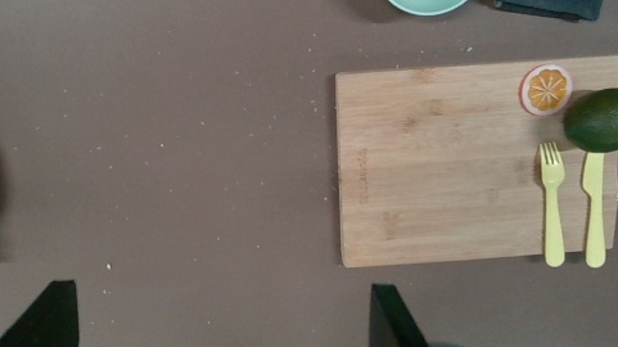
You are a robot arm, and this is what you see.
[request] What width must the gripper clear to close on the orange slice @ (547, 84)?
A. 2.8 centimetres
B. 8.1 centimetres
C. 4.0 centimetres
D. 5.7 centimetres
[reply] D
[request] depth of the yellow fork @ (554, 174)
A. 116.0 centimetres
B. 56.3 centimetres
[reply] B
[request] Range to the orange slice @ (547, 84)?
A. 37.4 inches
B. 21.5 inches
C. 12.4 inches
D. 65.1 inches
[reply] B
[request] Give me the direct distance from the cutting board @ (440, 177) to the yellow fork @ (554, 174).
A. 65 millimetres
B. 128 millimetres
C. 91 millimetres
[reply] B
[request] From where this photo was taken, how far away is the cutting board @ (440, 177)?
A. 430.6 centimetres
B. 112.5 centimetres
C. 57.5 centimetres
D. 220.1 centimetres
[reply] C
